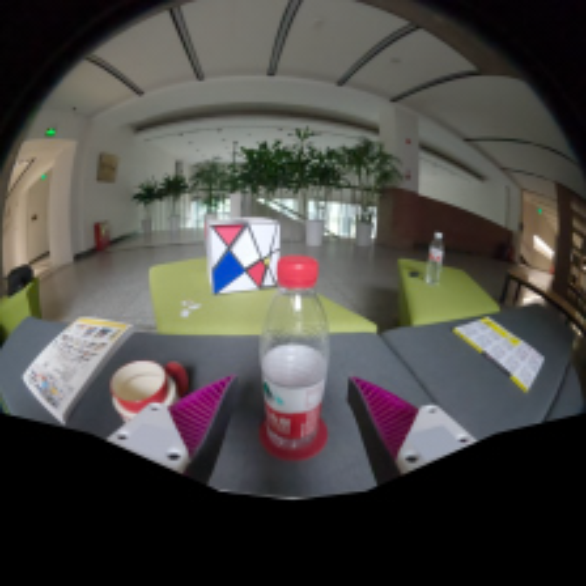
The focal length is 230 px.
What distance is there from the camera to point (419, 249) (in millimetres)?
4270

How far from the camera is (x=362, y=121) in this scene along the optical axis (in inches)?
170.24

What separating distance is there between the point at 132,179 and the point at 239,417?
6.811 metres

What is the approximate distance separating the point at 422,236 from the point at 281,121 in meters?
4.517

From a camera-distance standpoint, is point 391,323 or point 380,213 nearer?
point 391,323

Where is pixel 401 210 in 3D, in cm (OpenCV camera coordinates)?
(208.8, -157.6, 387.2)

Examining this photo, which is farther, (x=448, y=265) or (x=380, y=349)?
(x=448, y=265)

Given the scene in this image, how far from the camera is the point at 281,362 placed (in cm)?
17.9

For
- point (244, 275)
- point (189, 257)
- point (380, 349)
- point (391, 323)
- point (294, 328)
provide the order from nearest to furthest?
1. point (294, 328)
2. point (380, 349)
3. point (244, 275)
4. point (391, 323)
5. point (189, 257)

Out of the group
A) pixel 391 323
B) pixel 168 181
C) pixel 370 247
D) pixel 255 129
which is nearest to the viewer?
pixel 391 323

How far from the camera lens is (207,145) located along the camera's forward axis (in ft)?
21.074

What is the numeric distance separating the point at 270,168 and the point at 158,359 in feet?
10.570

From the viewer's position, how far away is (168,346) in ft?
1.390

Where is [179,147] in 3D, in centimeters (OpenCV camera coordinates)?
(-405.2, -512.4, 612.3)

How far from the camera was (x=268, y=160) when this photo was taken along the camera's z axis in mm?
2927

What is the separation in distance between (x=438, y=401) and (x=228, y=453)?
1.105 feet

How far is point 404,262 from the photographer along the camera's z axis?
4.023 feet

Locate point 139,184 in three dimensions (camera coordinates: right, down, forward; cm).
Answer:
(-448.7, -315.2, 497.3)

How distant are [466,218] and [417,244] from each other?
1.920m

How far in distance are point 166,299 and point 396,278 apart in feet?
7.550

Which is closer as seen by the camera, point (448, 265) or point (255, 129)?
point (448, 265)

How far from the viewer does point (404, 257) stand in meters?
3.369

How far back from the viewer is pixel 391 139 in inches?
132.79
